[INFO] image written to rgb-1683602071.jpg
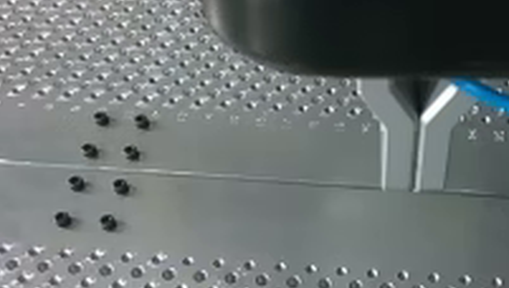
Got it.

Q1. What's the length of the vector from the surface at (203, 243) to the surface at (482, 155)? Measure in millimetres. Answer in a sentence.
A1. Going straight from the surface at (203, 243) to the surface at (482, 155) covers 208 millimetres.

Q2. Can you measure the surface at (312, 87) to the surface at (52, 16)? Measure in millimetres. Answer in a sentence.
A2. Measured in 3D, the distance from the surface at (312, 87) to the surface at (52, 16) is 235 millimetres.

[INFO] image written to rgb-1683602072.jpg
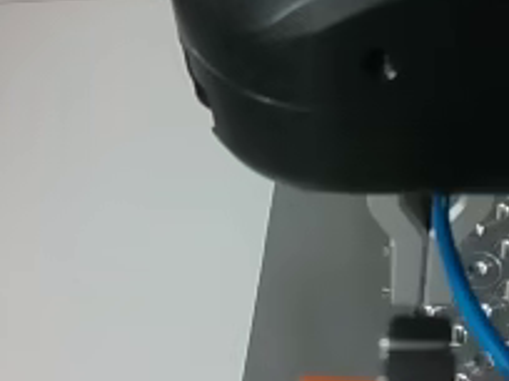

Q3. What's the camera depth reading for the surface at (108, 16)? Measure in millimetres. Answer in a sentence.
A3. Judging by eye, the surface at (108, 16) is 477 millimetres from the camera.

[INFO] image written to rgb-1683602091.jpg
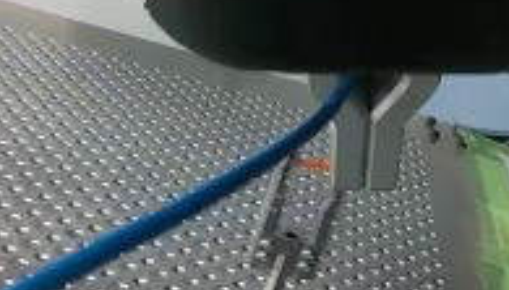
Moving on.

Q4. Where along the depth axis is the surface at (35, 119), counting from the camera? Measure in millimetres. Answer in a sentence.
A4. In this image, the depth of the surface at (35, 119) is roughly 627 millimetres.

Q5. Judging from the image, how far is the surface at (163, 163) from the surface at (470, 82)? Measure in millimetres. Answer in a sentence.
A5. The Euclidean distance from the surface at (163, 163) to the surface at (470, 82) measures 415 millimetres.

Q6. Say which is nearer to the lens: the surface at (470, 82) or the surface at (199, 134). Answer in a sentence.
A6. The nearer to the camera, of the surface at (470, 82) and the surface at (199, 134), is the surface at (199, 134).

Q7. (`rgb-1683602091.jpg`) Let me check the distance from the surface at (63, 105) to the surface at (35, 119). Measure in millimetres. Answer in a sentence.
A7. The distance from the surface at (63, 105) to the surface at (35, 119) is 33 millimetres.

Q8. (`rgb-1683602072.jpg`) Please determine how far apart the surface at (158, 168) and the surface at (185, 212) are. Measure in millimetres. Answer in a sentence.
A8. The surface at (158, 168) and the surface at (185, 212) sit about 36 millimetres from each other.

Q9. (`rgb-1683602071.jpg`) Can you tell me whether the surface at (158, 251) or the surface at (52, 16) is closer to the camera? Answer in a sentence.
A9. Looking at the surface at (158, 251) and the surface at (52, 16), the camera sits closer to the surface at (158, 251).

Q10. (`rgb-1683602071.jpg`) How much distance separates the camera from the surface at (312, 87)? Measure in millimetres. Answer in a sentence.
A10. The distance from the camera to the surface at (312, 87) is 602 millimetres.

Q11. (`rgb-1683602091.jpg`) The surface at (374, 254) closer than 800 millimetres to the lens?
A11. yes

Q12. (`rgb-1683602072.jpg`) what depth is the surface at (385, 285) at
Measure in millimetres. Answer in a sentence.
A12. Along the camera's viewing axis, the surface at (385, 285) is 273 millimetres out.

